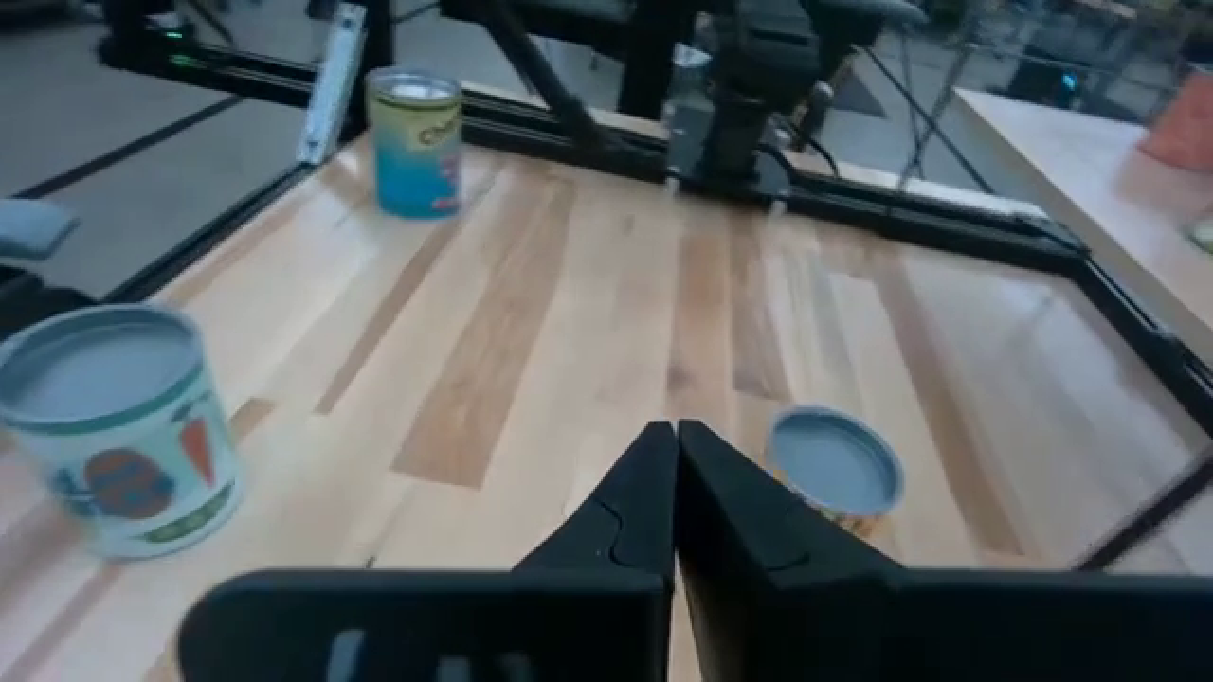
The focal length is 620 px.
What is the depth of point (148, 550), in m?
0.251
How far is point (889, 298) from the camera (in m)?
0.524
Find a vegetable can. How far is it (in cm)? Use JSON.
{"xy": [118, 429], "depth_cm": 21.3}
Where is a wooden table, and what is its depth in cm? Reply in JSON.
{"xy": [569, 341], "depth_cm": 40.8}
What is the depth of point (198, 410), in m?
0.238
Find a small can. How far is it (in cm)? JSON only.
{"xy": [834, 468], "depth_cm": 28.9}
